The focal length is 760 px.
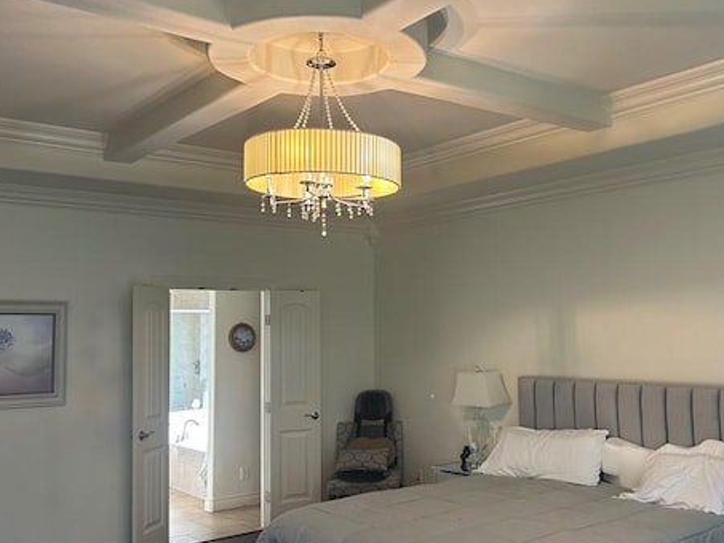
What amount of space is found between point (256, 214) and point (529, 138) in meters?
2.57

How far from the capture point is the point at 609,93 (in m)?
4.37

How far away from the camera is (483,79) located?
3.82m

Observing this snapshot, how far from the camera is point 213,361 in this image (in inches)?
296

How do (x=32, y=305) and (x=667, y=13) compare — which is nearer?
(x=667, y=13)

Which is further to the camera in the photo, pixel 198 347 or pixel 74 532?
pixel 198 347

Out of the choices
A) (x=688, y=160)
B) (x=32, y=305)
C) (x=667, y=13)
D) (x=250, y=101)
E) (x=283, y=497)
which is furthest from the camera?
(x=283, y=497)

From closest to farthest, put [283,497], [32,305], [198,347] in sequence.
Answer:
1. [32,305]
2. [283,497]
3. [198,347]

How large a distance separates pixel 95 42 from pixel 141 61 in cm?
27

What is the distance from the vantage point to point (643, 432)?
4745 mm

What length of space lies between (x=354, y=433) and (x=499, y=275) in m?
2.13

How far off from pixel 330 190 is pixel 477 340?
3138 millimetres

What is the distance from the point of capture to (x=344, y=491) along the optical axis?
623 centimetres

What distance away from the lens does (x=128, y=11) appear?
2.86 meters

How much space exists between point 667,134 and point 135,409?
409 cm

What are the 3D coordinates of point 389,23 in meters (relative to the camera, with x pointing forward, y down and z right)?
(2.92, -0.94, 0.11)

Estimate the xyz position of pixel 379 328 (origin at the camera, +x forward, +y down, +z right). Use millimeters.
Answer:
(7259, 545, 171)

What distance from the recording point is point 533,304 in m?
5.72

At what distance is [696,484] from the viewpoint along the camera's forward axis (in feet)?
13.3

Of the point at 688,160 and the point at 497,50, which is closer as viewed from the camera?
the point at 497,50

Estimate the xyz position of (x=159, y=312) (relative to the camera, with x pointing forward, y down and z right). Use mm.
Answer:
(5941, 317, -1563)

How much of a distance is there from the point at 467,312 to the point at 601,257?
4.53 feet

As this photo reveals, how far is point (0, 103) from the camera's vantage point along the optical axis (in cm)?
450
